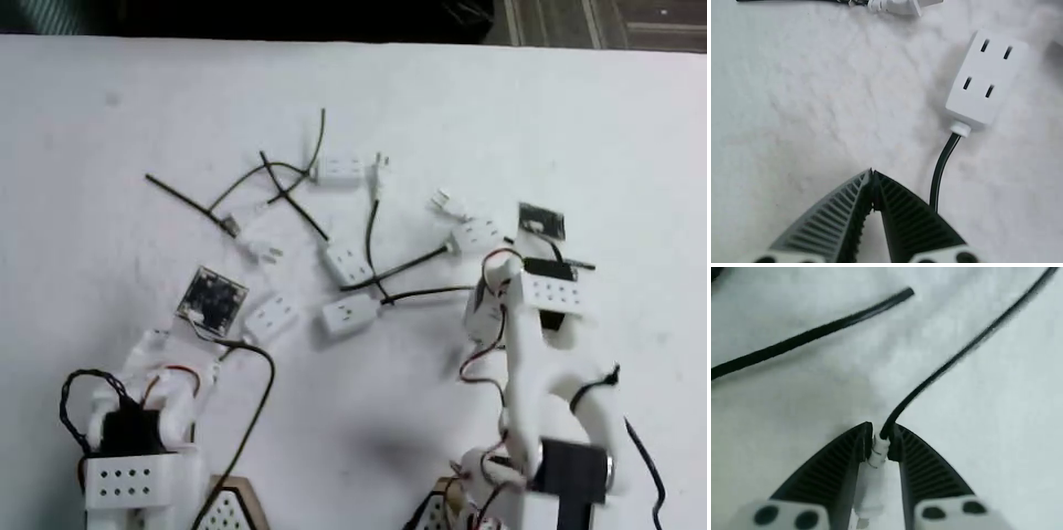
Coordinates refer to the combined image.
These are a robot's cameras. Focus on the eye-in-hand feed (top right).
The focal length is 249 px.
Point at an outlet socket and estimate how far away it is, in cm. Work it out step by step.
Pixel: (984, 81)
Endpoints: (966, 122), (1002, 38)
Size in pixels = √((1002 - 966)² + (122 - 38)²) = 91 px
Actual size ≈ 4.3 cm
Depth = focal length · actual size / size in pixels = 249 · 4.3 / 91 = 11.8 cm
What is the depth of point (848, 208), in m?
0.098
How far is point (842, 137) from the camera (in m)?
0.157
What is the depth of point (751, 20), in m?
0.187
